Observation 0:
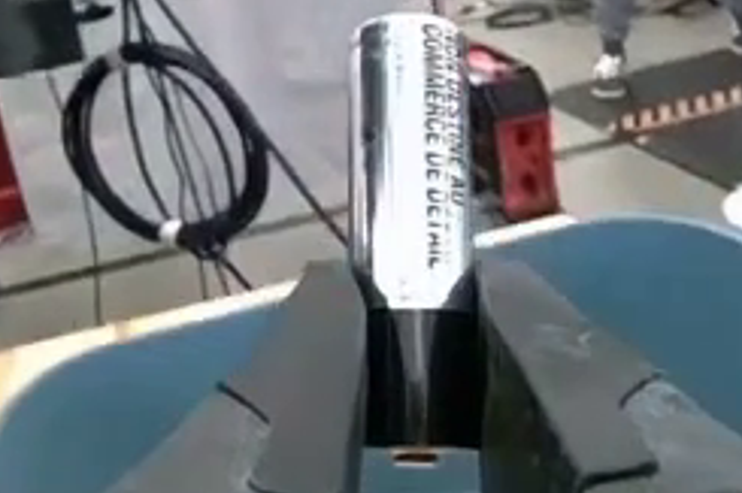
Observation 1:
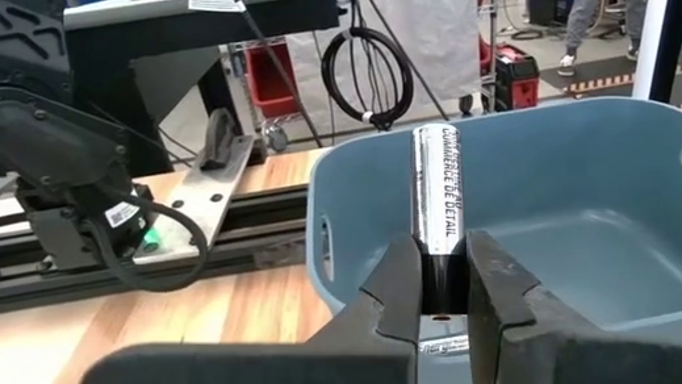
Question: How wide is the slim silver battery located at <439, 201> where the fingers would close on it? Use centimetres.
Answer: About 1.3 cm

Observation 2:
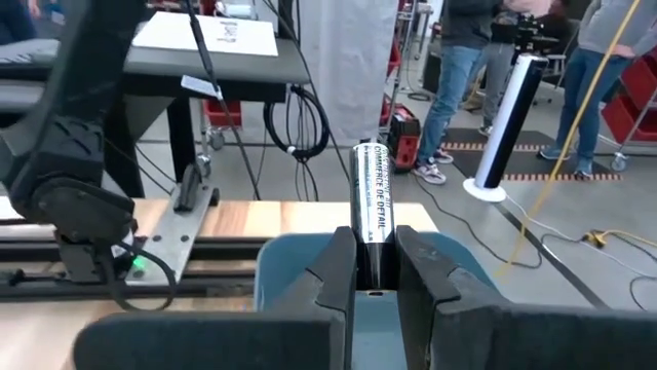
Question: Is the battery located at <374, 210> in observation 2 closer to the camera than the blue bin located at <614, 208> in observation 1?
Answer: Yep

